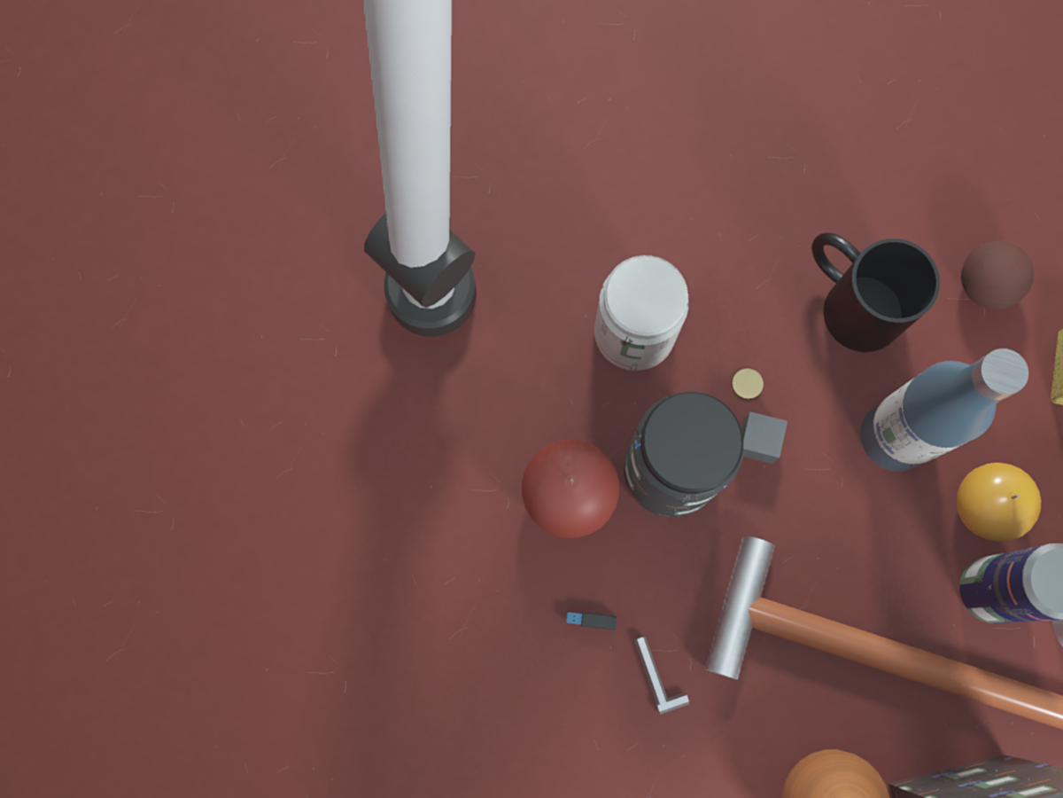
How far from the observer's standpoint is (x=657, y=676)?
0.923m

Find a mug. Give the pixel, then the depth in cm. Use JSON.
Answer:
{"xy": [881, 285], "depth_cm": 99.3}

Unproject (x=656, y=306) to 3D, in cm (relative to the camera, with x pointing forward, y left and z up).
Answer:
(88.1, -9.5, 7.0)

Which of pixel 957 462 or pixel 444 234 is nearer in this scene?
pixel 444 234

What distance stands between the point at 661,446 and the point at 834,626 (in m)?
0.226

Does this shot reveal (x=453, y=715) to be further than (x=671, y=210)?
No

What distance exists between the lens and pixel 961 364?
81.6 centimetres

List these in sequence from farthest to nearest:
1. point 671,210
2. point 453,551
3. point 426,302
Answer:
point 671,210 → point 453,551 → point 426,302

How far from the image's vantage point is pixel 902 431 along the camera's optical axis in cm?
87.0

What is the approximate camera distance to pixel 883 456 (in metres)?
0.938

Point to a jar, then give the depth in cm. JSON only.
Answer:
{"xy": [640, 312], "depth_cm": 88.0}

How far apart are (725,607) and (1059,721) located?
0.270 meters

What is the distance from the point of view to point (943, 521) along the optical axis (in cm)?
95.5

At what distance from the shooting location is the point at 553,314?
0.994 meters

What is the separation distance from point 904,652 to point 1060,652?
13.5 cm

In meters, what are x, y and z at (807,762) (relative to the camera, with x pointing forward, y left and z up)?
(0.871, -0.207, -0.273)

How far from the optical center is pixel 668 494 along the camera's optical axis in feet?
2.745

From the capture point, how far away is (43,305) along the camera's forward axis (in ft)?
3.274

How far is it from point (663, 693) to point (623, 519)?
142mm
